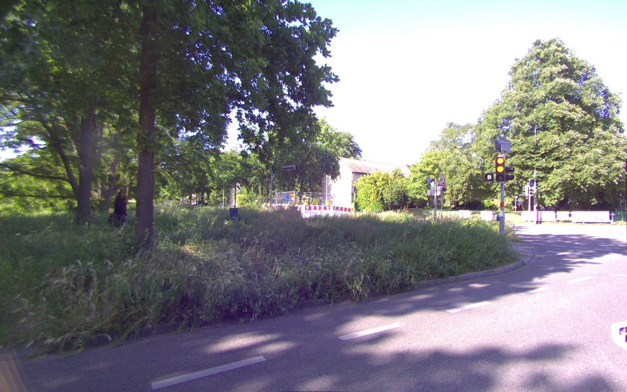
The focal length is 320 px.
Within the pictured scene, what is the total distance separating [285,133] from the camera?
694cm

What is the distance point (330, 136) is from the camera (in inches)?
1263

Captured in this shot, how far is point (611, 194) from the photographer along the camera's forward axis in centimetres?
2871

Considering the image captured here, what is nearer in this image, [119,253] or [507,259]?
[119,253]

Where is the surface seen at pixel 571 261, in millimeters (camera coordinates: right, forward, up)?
(6771, 8501, -1612)

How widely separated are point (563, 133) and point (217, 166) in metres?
44.9

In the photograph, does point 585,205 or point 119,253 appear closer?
point 119,253

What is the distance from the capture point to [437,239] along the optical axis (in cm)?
776

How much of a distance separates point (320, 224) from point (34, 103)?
56.0ft

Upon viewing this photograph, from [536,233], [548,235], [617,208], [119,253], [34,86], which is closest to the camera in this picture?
[119,253]

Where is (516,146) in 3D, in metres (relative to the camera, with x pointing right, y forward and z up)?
(17.68, 28.30, 4.35)

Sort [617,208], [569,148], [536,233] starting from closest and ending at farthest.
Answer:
[536,233], [569,148], [617,208]

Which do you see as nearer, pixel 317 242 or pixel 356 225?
pixel 317 242

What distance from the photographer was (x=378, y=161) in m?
68.3

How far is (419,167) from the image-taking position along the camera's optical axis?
1605 inches

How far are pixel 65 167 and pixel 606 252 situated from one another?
25.7 metres

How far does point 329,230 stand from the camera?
821 centimetres

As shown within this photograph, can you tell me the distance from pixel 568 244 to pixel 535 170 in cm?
1962

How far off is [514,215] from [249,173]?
2955 cm

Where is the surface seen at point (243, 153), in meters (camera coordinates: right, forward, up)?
(-1.77, 7.85, 1.05)

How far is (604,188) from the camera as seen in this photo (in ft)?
84.0

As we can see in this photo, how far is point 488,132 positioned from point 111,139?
30.3m

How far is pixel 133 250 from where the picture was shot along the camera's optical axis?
525 cm
